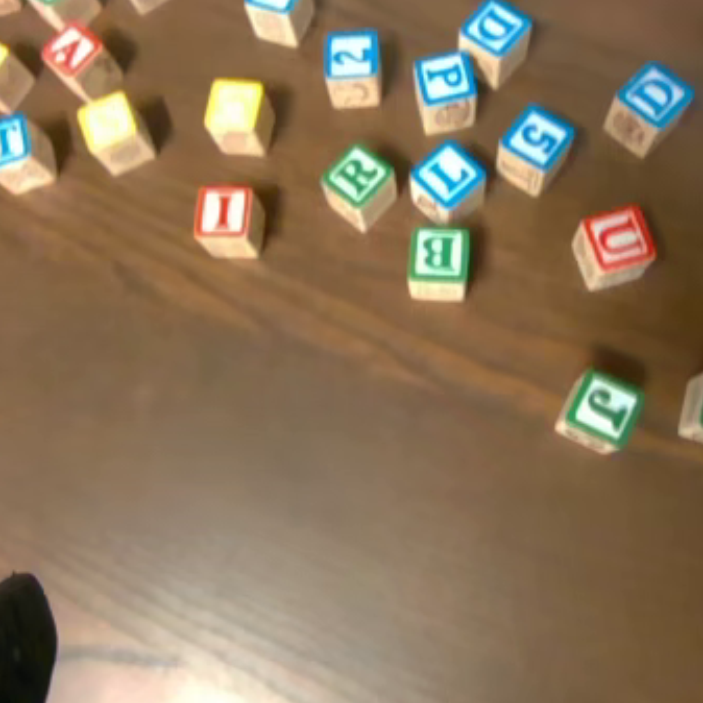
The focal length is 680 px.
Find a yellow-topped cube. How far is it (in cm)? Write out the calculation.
Position in the image: (240, 117)
Edges: (237, 154), (242, 79)
Span in pixels = √((242 - 237)² + (154 - 79)²) = 75 px
Physical span ≈ 4.2 cm
Depth = focal length × physical span / span in pixels = 680 × 4.2 / 75 = 38.1 cm
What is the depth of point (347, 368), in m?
0.374
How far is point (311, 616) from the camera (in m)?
0.349
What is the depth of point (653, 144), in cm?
37.3
